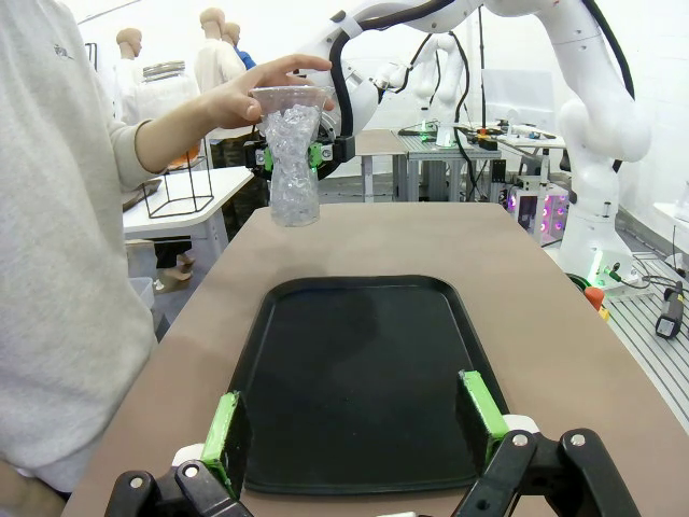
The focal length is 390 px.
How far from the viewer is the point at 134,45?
1838 millimetres

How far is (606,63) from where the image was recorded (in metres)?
0.515

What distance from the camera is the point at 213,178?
1.196 meters

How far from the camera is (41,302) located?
0.266 m

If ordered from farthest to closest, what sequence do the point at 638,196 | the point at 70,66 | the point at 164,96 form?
the point at 638,196 → the point at 164,96 → the point at 70,66

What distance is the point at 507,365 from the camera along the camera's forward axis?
1.322ft

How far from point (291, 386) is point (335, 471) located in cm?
11.5

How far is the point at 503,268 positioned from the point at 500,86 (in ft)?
7.238

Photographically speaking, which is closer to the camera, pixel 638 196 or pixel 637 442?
pixel 637 442

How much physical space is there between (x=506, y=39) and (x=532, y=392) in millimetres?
3879

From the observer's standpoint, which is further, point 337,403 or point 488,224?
point 488,224

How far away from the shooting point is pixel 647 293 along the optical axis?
69.8 cm

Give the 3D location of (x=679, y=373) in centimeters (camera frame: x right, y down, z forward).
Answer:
(55.9, 16.0, 48.2)

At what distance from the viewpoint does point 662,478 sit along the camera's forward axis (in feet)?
0.782

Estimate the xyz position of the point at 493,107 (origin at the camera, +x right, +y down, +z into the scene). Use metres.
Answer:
(0.993, -1.214, 2.437)

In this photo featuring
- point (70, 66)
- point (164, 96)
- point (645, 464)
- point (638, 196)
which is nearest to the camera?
point (645, 464)

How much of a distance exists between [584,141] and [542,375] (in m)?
0.549

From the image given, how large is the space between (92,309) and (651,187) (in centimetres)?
366.2

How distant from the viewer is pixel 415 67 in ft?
8.010

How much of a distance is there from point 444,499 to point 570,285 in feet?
1.367

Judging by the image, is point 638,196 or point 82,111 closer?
point 82,111

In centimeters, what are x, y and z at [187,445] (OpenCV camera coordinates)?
(-15.4, 15.4, 31.8)

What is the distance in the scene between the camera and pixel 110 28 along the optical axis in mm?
3070
